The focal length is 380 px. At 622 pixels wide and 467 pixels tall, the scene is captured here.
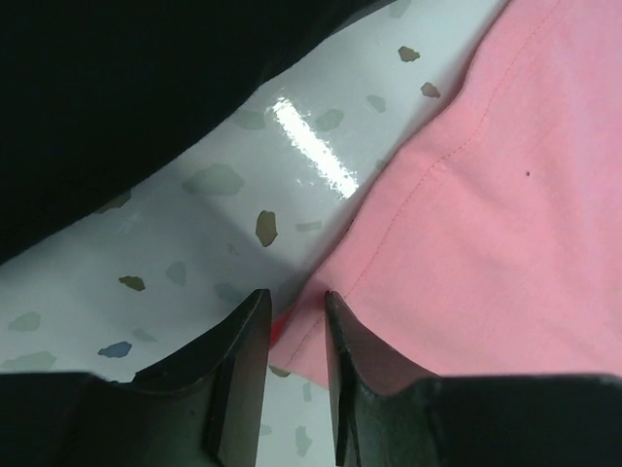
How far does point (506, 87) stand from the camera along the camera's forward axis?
15.6 centimetres

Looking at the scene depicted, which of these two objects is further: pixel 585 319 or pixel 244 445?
pixel 585 319

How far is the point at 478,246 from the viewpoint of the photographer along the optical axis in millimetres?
176

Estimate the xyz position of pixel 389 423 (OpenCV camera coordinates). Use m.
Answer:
(0.009, 0.023, 0.046)

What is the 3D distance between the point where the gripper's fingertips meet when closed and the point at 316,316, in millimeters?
16

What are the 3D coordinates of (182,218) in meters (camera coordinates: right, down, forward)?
(-0.048, -0.006, 0.133)

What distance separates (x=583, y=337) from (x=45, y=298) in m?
0.27

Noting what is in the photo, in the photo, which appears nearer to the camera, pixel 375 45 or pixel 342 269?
pixel 375 45

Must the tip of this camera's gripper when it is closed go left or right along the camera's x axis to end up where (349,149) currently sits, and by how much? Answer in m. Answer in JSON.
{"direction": "right", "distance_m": 0.020}

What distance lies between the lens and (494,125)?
159 millimetres

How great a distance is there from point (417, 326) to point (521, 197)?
0.08 metres

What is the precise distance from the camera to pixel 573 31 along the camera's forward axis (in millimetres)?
157

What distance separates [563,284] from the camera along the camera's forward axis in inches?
7.90

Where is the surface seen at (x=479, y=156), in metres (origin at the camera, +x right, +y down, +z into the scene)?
(0.070, -0.035, 0.162)

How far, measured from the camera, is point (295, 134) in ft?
0.45

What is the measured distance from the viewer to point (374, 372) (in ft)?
0.24

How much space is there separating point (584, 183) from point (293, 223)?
0.484 ft

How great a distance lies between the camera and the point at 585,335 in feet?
0.72

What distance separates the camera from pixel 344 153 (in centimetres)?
14.4

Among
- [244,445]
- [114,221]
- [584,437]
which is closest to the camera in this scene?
[584,437]

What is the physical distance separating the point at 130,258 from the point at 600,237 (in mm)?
226

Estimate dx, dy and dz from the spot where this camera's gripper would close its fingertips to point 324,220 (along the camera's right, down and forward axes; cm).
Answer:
(1.1, -3.1, 0.1)

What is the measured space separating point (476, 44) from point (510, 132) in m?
0.04

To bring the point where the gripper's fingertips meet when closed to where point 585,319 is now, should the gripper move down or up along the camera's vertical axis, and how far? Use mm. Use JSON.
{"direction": "down", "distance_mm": 23}

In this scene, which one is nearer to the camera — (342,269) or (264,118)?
(264,118)

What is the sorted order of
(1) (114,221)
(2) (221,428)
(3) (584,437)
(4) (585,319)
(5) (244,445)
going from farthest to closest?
(4) (585,319), (1) (114,221), (5) (244,445), (2) (221,428), (3) (584,437)

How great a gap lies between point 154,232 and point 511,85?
15.3 cm
